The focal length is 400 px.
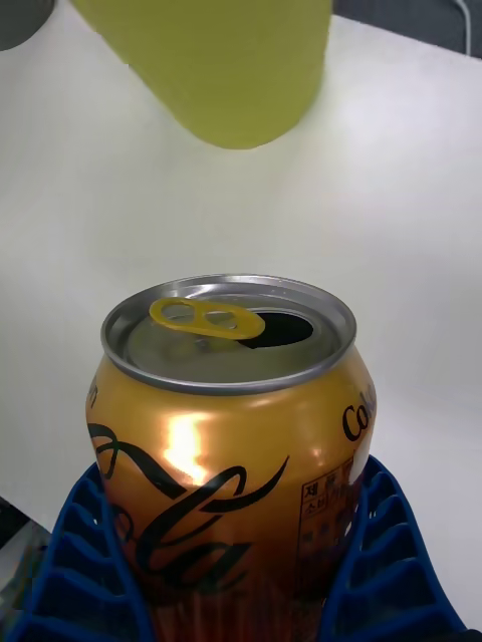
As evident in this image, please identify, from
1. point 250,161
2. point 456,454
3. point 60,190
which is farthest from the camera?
point 60,190

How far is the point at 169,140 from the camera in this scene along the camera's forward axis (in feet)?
1.34

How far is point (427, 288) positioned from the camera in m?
0.35

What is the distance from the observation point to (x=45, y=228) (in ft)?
1.45

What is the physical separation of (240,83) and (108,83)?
0.773 ft

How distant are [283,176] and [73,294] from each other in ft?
0.83

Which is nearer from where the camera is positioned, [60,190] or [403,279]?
[403,279]

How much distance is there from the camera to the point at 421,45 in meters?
0.35

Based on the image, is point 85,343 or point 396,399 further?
point 85,343

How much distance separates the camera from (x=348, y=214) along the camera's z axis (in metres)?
0.37

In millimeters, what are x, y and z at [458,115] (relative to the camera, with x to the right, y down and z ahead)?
(198, -187, 349)

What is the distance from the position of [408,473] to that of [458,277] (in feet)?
0.59

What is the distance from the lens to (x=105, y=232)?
42.3 cm

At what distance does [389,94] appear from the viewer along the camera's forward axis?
361 millimetres

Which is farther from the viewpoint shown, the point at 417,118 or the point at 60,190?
the point at 60,190

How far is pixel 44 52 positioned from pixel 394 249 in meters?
0.45

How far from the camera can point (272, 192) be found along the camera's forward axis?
384mm

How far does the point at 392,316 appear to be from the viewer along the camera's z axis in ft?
1.17

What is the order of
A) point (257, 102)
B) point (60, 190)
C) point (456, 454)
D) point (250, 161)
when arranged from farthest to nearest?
point (60, 190) → point (250, 161) → point (456, 454) → point (257, 102)

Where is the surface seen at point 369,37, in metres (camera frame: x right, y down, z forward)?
(0.124, -0.269, 0.365)

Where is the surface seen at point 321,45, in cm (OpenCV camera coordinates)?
(6.3, -20.6, 28.8)

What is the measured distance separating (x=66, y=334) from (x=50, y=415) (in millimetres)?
90

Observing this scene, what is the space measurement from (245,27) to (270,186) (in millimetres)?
177
